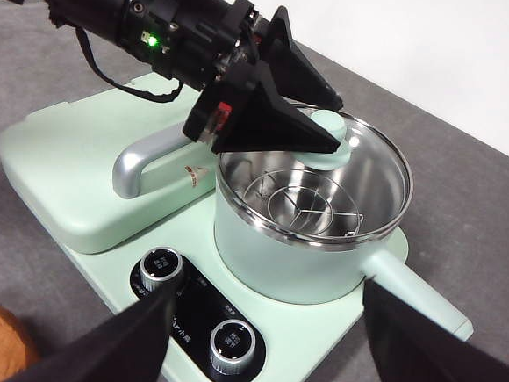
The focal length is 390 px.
Looking at the gripper, is the small steamer at [304, 254] off to its left or its right?
Right
Distance the end effector must still advance to draw even with the small steamer at [304, 254]?
Around 0.144 metres
